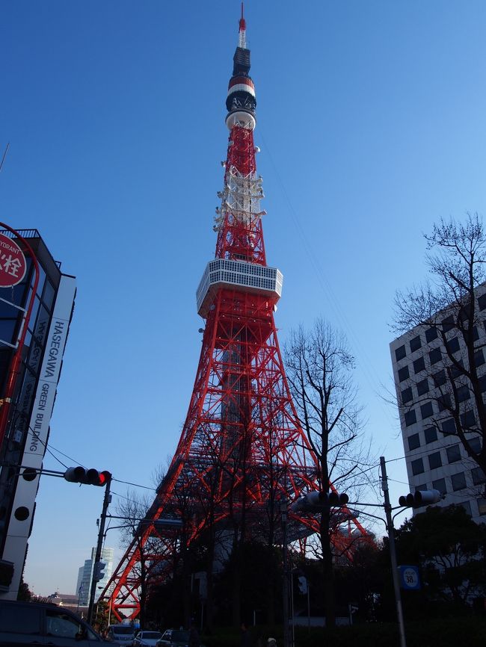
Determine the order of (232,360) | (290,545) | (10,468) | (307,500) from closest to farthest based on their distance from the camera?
(307,500), (10,468), (290,545), (232,360)

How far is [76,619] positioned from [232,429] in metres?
32.3

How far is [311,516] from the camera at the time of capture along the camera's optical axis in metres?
33.2

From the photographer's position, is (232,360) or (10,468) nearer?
(10,468)

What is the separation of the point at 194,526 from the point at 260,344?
70.3ft

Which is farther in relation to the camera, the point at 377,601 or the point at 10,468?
the point at 377,601

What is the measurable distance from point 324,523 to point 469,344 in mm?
6690

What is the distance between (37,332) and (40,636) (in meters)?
16.9

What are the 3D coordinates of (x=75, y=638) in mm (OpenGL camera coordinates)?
(-2587, -4857, -8602)

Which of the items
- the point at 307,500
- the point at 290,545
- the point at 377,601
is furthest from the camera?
the point at 290,545

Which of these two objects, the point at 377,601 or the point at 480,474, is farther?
the point at 480,474

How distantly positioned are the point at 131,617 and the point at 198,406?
15776mm

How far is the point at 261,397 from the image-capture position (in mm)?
44688

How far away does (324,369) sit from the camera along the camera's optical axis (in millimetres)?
19031

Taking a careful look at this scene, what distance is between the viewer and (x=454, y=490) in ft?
117

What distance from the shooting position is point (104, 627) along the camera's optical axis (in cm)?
4497

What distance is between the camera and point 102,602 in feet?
166

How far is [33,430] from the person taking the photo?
890 inches

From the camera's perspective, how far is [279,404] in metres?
42.0

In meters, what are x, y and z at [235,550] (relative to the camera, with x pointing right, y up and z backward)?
(-0.35, -10.03, -24.59)

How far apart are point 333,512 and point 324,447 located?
204 cm

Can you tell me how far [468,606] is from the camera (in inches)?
768
